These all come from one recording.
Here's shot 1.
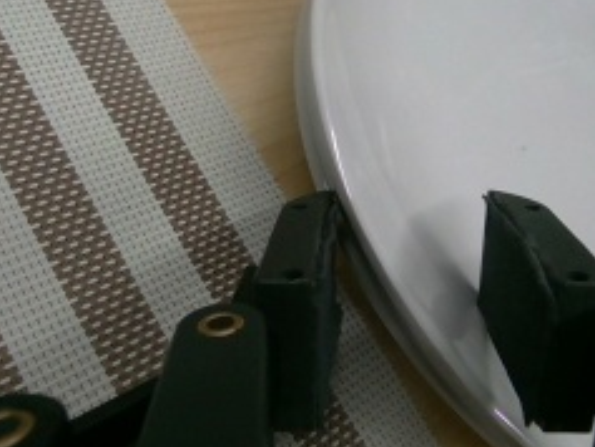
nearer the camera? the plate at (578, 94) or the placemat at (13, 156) I'd say the placemat.
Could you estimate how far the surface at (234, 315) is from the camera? About 2.7 inches.
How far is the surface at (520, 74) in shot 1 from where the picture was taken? Maybe 6.5 inches.
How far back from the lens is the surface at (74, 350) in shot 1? It's 3.9 inches away.
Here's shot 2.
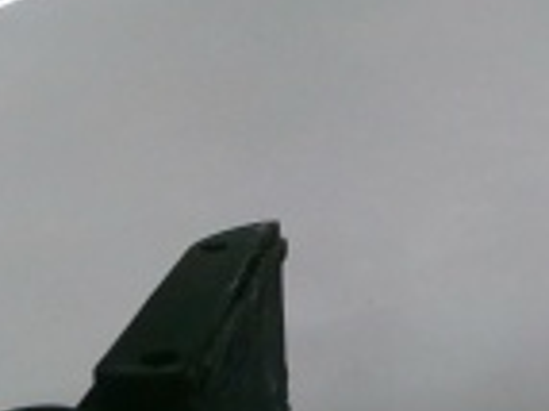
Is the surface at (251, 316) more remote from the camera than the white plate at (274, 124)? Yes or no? no
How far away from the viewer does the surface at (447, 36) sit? Roughly 8.0 inches from the viewpoint.
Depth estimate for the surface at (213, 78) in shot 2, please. Estimated at 7.8 inches.
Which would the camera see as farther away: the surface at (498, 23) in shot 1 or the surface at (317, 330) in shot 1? Farther: the surface at (498, 23) in shot 1
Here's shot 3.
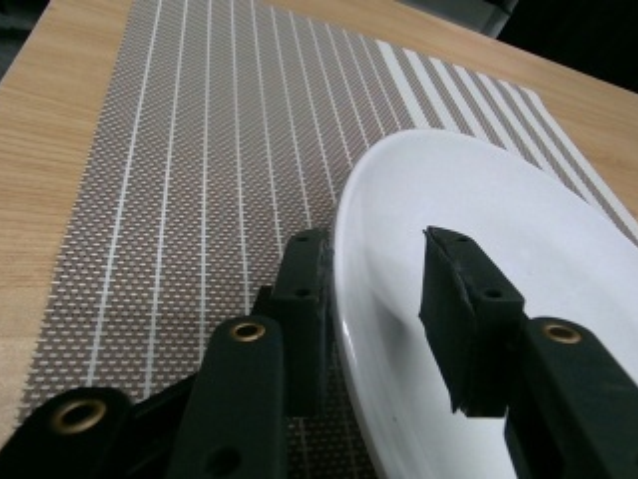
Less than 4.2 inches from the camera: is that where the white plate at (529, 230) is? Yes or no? no
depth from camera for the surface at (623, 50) The surface at (623, 50) sits about 75.3 inches away.
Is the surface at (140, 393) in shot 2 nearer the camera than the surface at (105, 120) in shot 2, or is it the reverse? It's the surface at (140, 393) in shot 2.
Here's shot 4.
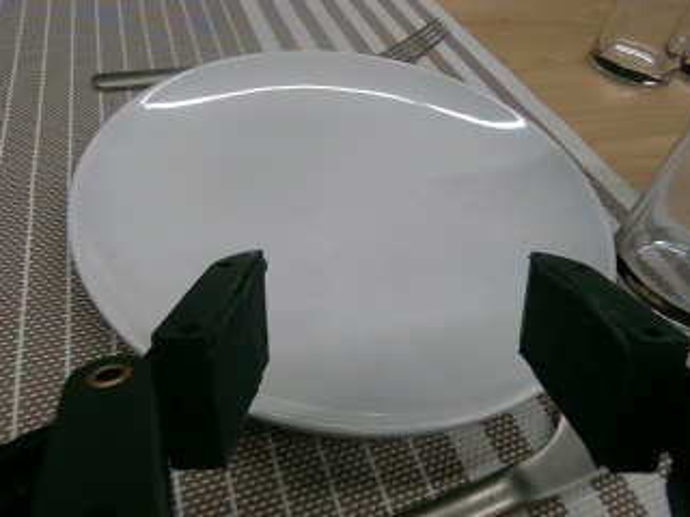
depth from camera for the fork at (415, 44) Around 11.9 inches.
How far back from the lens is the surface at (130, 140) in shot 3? It's about 6.3 inches away.
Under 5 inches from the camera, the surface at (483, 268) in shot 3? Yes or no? yes
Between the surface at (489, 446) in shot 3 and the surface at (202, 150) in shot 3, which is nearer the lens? Looks like the surface at (489, 446) in shot 3.
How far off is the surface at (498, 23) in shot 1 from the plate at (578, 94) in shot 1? Estimated: 1.4 inches.
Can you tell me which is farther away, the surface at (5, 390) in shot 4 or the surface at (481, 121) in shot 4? My answer is the surface at (481, 121) in shot 4.
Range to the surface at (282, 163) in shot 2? I'd estimate 7.1 inches.
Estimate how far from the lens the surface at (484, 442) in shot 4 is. Around 5.5 inches.
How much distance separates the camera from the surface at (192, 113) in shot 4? Close to 8.2 inches.
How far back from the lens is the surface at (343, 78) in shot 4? It's 9.5 inches away.
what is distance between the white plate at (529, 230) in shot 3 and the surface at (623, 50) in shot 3 Somewhere around 91.2 inches.
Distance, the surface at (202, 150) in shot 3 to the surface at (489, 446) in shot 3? Just about 5.5 inches.
